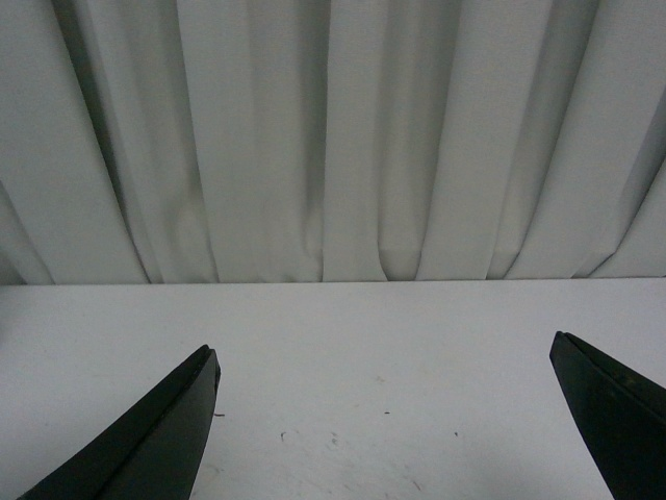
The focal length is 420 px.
Say which is nearer to the lens: the point at (117, 66) or the point at (308, 234). The point at (117, 66)
How far back from the lens is the point at (425, 301) (centimetres)? About 55.4 cm
Checking: how far is the point at (165, 100) from my camera right now (centimetres)? About 43.7 cm
Compare the depth of the point at (300, 482) and the point at (590, 444). Which is farther? The point at (300, 482)
Judging from the image, how far is the point at (308, 234) from the point at (308, 282) (centimetres)? About 8.7 cm
What depth does the camera see the point at (308, 282) at (centimetres)? About 59.6 cm
For the log: distance between the point at (300, 482) and the point at (425, 301) (centimetres)? About 29.1 cm
